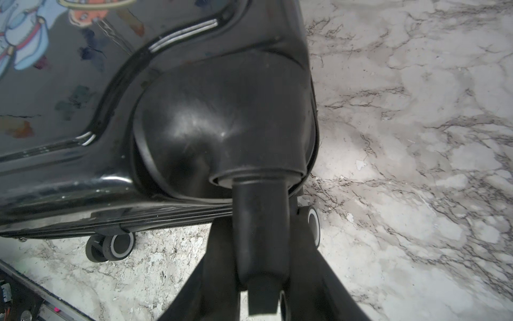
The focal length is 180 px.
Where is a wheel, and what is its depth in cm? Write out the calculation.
Pixel: (118, 244)
Opposite edges: (102, 250), (134, 244)
Apparent size = √((134 − 102)² + (250 − 244)²) = 33 px
Actual size ≈ 5.2 cm
Depth = focal length × actual size / apparent size = 180 × 5.2 / 33 = 28.4 cm
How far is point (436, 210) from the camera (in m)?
0.254
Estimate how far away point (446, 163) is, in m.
0.260
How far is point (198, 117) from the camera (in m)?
0.060
